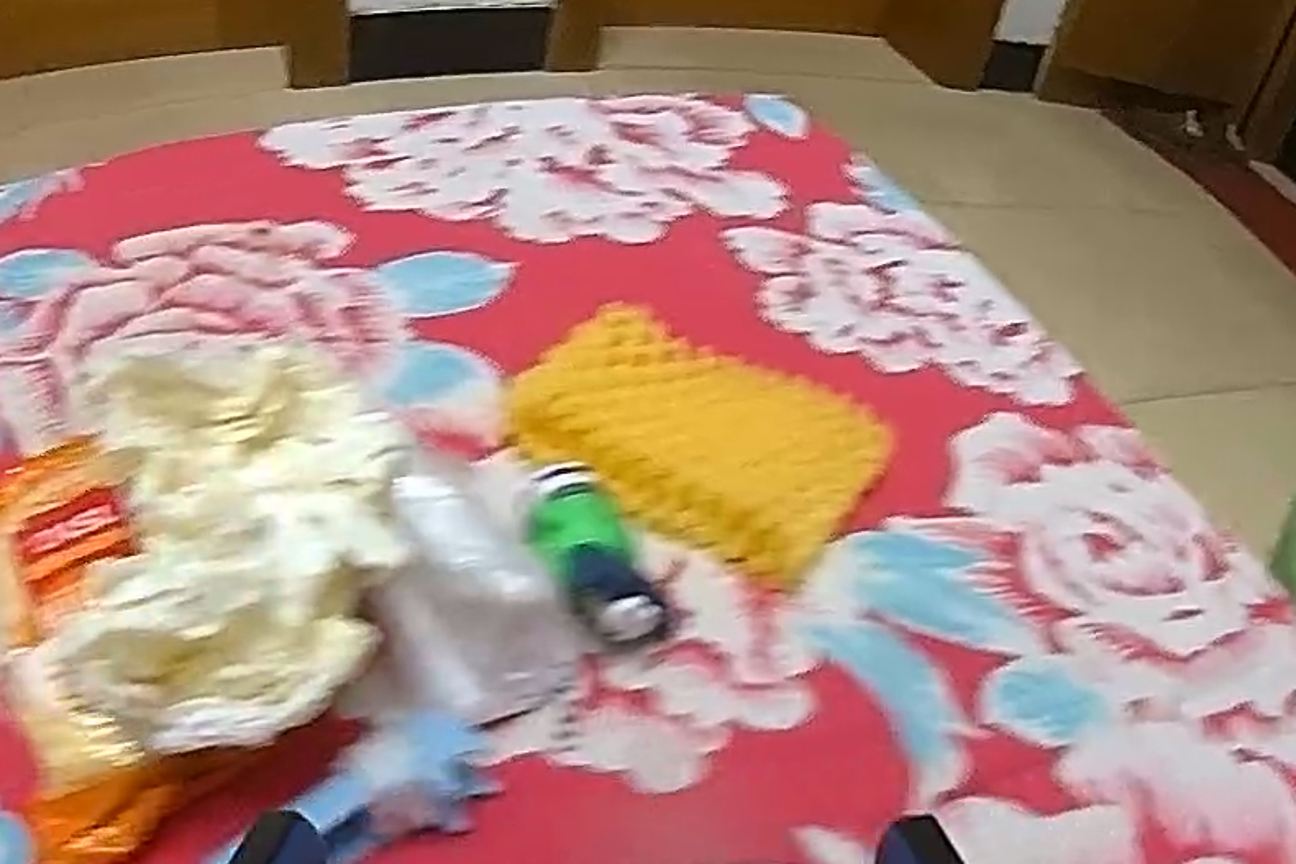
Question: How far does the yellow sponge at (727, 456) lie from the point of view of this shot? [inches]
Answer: It's 9.1 in away.

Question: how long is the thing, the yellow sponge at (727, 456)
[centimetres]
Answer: It's about 8.2 cm long.

